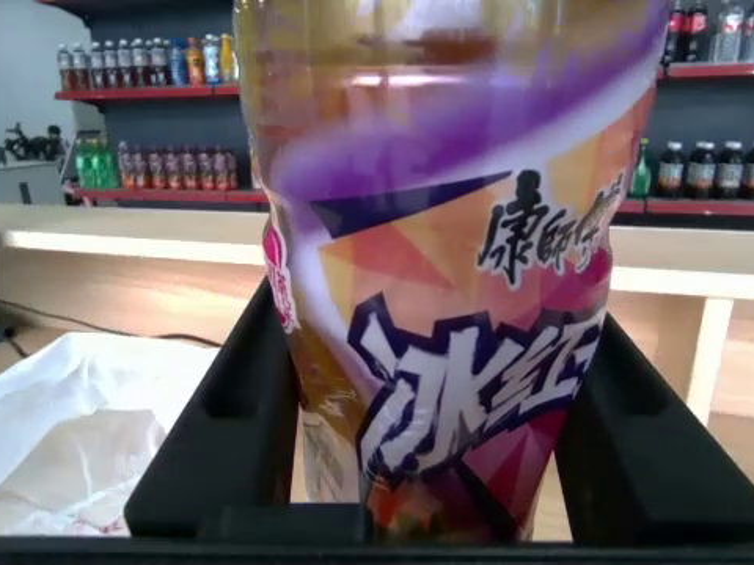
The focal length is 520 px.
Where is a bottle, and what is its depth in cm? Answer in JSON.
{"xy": [673, 159], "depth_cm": 155.9}
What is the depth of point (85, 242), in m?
0.524
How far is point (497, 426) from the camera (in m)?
0.082
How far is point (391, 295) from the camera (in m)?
0.069
